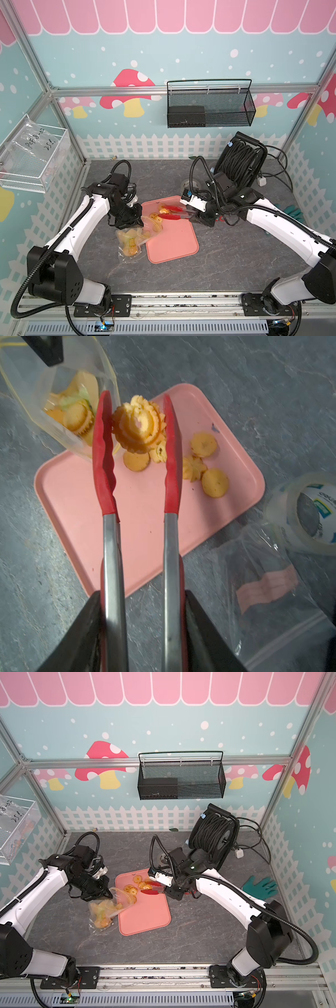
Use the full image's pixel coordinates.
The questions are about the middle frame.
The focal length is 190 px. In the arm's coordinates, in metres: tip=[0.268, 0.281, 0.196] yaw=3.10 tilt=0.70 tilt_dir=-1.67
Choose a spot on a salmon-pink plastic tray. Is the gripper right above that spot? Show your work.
Salmon-pink plastic tray: pixel (140, 522)
Spot straight below the gripper: (138, 567)
Error right in the picture ≈ 0.003 m
Error up in the picture ≈ 0.060 m
Picture right, in the arm's axes = (cos(yaw), sin(yaw)) = (cos(3.10), sin(3.10)) = (-0.999, 0.042)
Picture up, in the arm's axes = (-sin(yaw), cos(yaw)) = (-0.042, -0.999)
Move = error right · picture right + error up · picture up = 0.003 · (-0.999, 0.042) + 0.060 · (-0.042, -0.999) = (-0.006, -0.060) m
Target = tip + move = (0.268, 0.281) + (-0.006, -0.060) = (0.262, 0.221) m
Length of the move = √((-0.006)² + (-0.060)²) = 0.060 m
Lined up (within 0.02 m)? 0.060 ≥ 0.02, so no
